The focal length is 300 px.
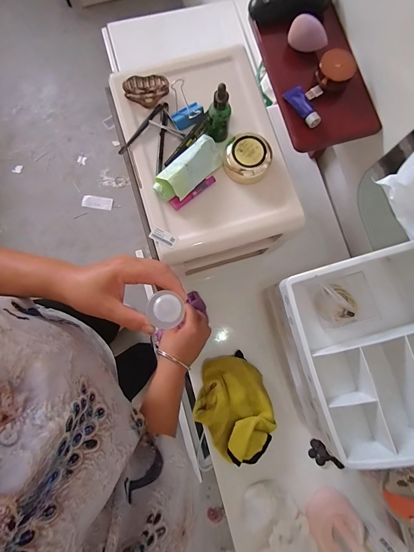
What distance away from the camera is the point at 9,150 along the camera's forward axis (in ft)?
4.807

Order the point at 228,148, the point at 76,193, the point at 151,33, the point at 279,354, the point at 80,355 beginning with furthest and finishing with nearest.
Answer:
the point at 76,193 > the point at 151,33 > the point at 279,354 > the point at 228,148 > the point at 80,355

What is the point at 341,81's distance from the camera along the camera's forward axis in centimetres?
43.0

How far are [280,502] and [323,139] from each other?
24.99 inches

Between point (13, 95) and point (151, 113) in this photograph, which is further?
point (13, 95)

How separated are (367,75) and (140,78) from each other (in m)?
0.366

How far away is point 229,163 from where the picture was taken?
0.464 metres

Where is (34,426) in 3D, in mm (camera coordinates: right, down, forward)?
(-138, 121, 240)

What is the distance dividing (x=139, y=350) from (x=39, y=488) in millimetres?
965

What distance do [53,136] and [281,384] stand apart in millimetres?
1537

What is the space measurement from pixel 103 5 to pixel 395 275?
82.22 inches

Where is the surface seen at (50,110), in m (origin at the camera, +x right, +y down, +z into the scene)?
(-0.788, -0.834, 1.513)

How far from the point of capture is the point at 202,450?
65.4cm

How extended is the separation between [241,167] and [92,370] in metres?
0.346

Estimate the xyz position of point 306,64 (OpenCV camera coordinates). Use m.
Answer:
(0.157, -0.333, 0.472)

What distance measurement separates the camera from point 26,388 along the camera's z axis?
0.257 m

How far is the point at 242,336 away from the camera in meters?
0.645

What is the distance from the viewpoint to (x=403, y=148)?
41.2 cm

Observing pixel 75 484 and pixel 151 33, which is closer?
pixel 75 484

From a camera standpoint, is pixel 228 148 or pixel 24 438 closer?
pixel 24 438

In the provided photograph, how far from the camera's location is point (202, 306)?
59.5 centimetres

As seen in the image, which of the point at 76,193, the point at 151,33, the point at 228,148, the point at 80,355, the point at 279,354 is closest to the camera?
the point at 80,355

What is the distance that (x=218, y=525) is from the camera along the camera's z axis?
3.934 feet
